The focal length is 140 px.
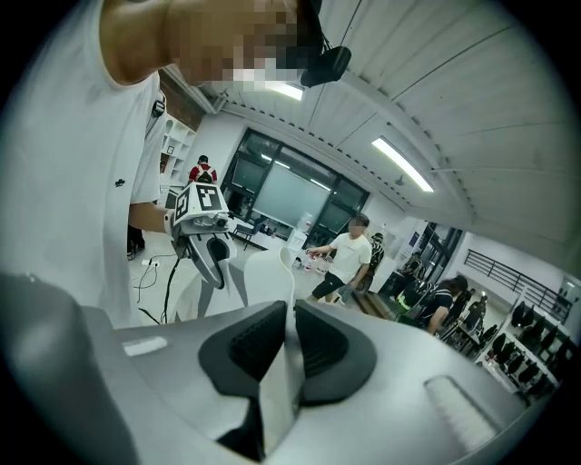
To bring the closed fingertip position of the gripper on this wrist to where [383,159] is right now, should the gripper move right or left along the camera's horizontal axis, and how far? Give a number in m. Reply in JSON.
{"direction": "right", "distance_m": 1.571}

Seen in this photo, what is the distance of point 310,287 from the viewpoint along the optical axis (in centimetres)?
298.9

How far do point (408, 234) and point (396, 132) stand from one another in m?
3.242

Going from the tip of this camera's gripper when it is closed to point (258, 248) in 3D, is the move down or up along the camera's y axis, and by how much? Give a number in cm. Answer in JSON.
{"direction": "down", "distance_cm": 30.8}

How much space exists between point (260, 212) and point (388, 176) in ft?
9.737

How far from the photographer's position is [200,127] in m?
2.455

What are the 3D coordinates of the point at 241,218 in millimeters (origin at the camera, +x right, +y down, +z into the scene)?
(-1277, -388, 3432)

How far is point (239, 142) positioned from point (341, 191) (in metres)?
2.799

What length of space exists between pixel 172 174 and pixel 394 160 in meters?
4.293

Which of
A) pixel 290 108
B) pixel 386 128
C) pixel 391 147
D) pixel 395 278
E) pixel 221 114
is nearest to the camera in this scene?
pixel 386 128

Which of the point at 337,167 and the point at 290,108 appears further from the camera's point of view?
the point at 337,167

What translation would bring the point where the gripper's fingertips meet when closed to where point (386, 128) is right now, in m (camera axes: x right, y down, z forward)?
(1.216, -1.377, 1.165)

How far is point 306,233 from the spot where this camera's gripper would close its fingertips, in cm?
291.1

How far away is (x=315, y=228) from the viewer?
3525 mm

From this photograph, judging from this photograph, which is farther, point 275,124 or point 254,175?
point 254,175

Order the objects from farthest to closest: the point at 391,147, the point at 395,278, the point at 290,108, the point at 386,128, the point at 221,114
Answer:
the point at 395,278, the point at 221,114, the point at 290,108, the point at 391,147, the point at 386,128

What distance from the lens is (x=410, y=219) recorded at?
125.87 inches

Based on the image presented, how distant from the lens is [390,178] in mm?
2240

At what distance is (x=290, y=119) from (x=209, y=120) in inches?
80.87

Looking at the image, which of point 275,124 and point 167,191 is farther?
point 275,124

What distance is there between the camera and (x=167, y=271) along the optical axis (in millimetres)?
1418

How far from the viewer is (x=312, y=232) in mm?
3541

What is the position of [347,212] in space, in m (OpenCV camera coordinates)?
(1.504, -0.565, 3.459)

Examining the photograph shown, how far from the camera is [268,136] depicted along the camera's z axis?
296.7cm

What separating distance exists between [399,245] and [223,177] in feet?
16.539

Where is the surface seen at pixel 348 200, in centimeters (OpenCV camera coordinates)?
(151.5, -86.9, 339.6)

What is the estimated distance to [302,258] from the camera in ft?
9.946
